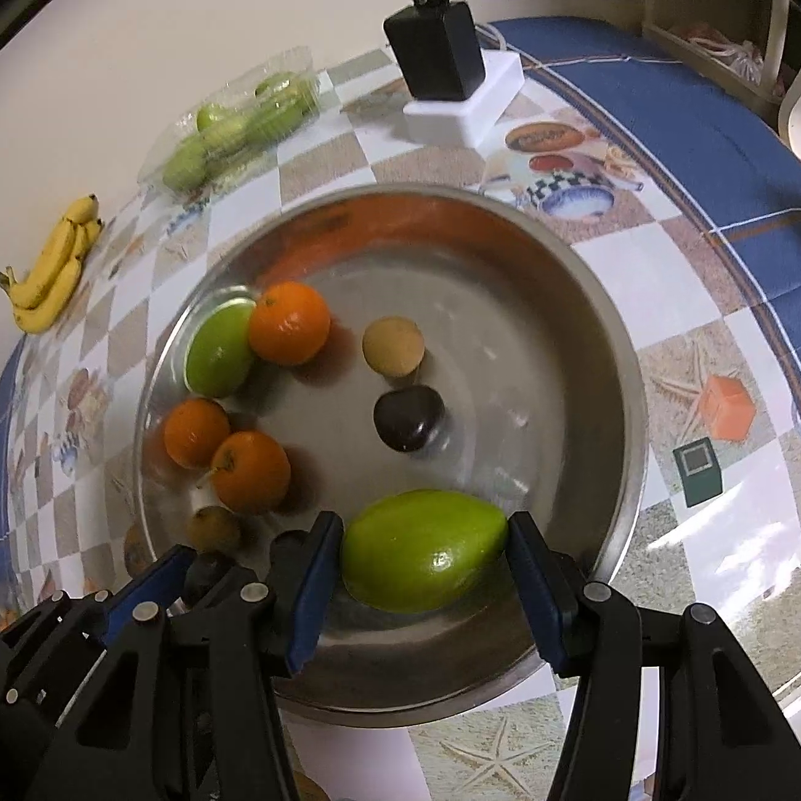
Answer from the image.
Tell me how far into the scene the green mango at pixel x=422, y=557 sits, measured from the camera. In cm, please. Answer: Depth: 9.9 cm.
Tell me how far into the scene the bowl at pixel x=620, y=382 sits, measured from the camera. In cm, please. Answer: Depth: 10.8 cm.
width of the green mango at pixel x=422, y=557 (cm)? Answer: My estimate is 4.8 cm.
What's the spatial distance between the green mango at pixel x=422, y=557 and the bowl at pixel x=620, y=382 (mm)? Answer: I'd say 81 mm.
